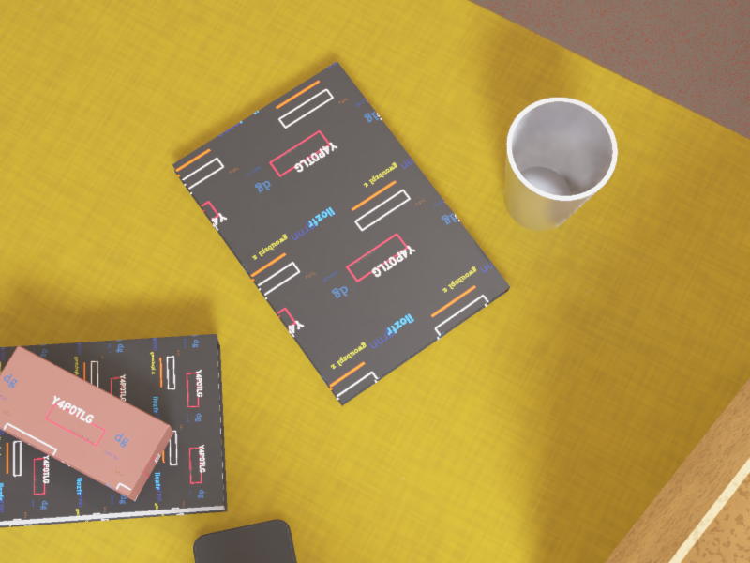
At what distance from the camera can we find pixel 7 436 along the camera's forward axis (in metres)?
0.860

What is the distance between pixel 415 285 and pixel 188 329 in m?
0.169

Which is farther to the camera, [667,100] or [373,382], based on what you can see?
[667,100]

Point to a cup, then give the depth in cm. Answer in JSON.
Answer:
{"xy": [556, 161], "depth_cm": 95.6}

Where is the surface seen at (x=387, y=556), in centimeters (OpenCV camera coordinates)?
(0.9, 19.2, 88.3)

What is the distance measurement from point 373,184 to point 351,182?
0.67 inches

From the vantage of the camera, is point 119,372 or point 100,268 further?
point 100,268

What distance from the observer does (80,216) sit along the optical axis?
94.5cm

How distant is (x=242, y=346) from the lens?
92.2 centimetres

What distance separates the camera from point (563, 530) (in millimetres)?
893

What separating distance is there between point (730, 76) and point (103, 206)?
4.078ft

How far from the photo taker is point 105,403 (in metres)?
0.839

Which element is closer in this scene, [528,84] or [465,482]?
[465,482]

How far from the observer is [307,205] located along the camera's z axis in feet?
3.093

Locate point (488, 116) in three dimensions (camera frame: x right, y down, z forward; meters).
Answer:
(0.088, -0.128, 0.983)

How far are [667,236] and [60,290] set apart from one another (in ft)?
1.491

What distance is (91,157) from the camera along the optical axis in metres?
0.959

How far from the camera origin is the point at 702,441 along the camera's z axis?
90.2 centimetres
